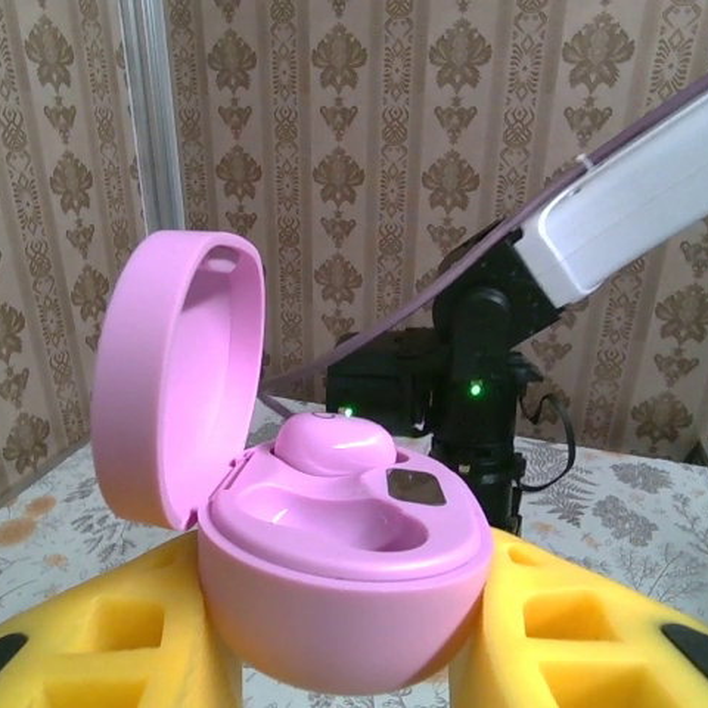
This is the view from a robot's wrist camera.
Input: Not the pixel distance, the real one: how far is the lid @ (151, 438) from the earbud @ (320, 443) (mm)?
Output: Approximately 30 mm.
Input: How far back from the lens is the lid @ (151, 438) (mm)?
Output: Approximately 77 mm.
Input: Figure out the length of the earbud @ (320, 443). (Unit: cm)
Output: Approximately 2.1 cm.
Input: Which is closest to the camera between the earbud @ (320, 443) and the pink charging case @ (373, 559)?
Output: The pink charging case.
